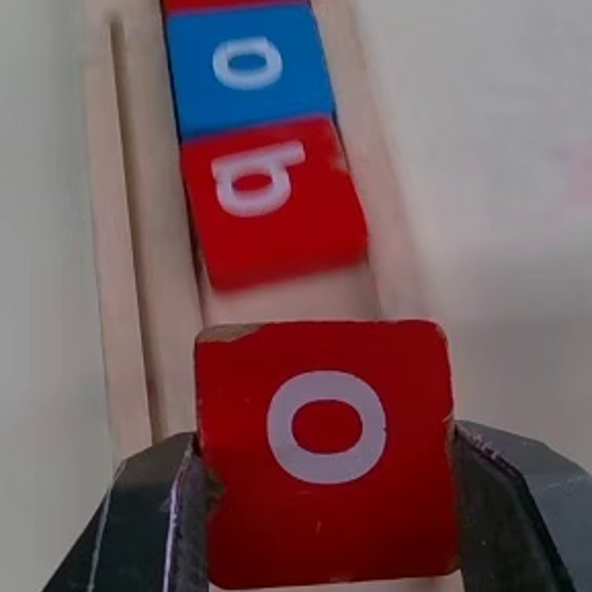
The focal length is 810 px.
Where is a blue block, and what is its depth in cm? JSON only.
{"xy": [248, 66], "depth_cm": 16.7}
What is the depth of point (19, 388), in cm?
15.2
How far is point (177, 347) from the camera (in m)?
0.149
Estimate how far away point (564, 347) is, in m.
0.151
